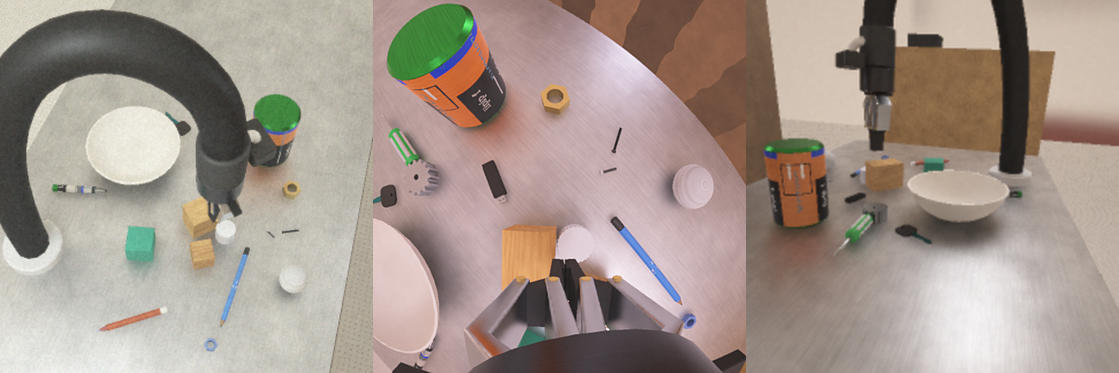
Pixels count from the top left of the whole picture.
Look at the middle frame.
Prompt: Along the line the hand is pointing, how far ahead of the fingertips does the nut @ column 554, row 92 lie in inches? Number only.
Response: 2.6

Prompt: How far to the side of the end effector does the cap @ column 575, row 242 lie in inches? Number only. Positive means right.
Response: 0.5

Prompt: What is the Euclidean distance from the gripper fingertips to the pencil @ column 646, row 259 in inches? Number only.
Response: 3.9

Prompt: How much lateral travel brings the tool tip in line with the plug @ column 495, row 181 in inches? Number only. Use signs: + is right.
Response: -2.4

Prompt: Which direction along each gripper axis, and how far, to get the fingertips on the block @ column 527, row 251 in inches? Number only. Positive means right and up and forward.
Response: [-1.0, 0.4, 0.7]

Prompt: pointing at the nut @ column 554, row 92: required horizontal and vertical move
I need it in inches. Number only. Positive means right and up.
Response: [-0.1, 6.1]

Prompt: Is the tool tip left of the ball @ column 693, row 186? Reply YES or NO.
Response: YES

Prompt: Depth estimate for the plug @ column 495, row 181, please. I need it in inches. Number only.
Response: 8.0

